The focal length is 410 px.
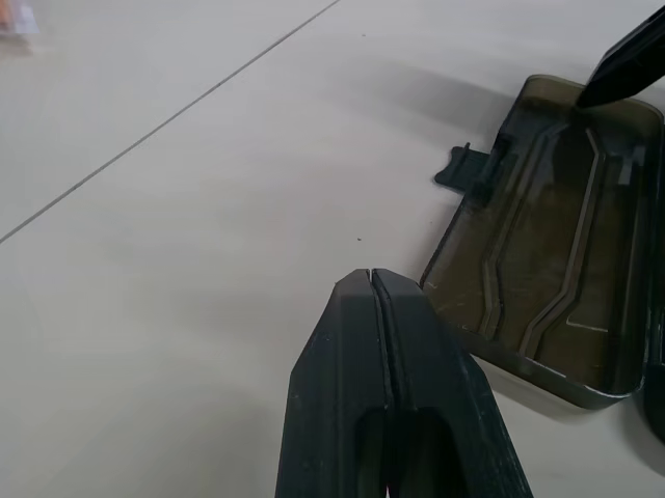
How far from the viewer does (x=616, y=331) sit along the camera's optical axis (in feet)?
0.503

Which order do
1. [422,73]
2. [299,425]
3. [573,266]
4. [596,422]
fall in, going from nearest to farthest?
[299,425]
[596,422]
[573,266]
[422,73]

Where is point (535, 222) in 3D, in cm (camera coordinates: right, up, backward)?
(9.2, 1.3, -18.4)

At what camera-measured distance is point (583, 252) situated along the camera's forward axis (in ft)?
0.572

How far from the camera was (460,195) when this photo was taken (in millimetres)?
193

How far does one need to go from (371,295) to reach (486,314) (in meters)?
0.092

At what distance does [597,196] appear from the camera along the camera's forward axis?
0.196 meters

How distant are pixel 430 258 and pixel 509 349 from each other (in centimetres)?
4.5

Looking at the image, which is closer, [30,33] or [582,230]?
[582,230]

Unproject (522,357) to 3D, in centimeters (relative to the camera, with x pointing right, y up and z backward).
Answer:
(6.7, -3.7, -14.3)

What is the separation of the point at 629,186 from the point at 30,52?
0.366 m

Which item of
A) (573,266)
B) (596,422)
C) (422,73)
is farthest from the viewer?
(422,73)

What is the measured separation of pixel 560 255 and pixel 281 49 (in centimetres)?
22.2

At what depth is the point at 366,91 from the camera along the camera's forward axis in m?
0.248

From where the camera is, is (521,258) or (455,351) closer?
(455,351)

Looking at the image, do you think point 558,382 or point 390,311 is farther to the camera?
point 558,382

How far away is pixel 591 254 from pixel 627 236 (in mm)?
24

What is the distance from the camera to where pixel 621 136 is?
22.5cm

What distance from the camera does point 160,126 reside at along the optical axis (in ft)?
0.733

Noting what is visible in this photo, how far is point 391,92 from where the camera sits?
9.75 inches

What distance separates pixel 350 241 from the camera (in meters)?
0.173

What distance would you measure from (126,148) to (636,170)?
26.3 cm

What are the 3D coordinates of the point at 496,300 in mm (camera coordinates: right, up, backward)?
(63, -19, -156)
